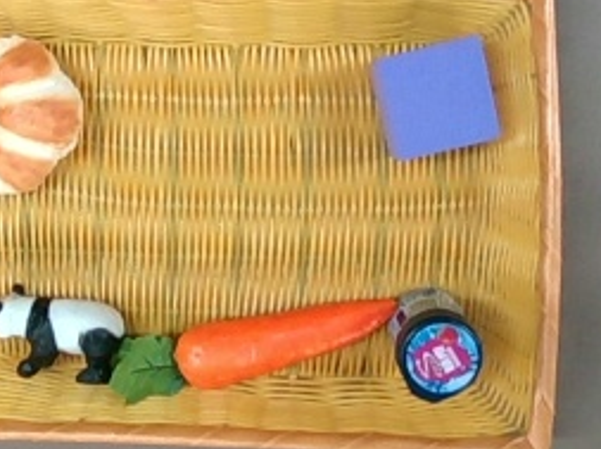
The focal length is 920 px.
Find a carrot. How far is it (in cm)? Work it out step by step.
Location: (219, 352)
Opposite edges: (176, 362), (388, 320)
Apparent span = √((388 − 176)² + (362 − 320)²) = 216 px
True span ≈ 13.6 cm
Depth = focal length × true span ÷ apparent span = 920 × 13.6 ÷ 216 = 57.9 cm
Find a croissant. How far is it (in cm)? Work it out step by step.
Location: (34, 108)
Opposite edges: (11, 192), (24, 38)
Apparent span = √((24 − 11)² + (192 − 38)²) = 155 px
True span ≈ 9.5 cm
Depth = focal length × true span ÷ apparent span = 920 × 9.5 ÷ 155 = 56.4 cm
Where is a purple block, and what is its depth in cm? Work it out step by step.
Location: (435, 96)
Opposite edges: (381, 110), (491, 86)
Apparent span = √((491 − 381)² + (110 − 86)²) = 113 px
True span ≈ 6.3 cm
Depth = focal length × true span ÷ apparent span = 920 × 6.3 ÷ 113 = 51.3 cm
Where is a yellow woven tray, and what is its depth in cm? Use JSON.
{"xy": [229, 186], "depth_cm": 60.1}
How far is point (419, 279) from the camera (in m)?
0.596
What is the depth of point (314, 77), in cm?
59.3
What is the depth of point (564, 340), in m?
0.602
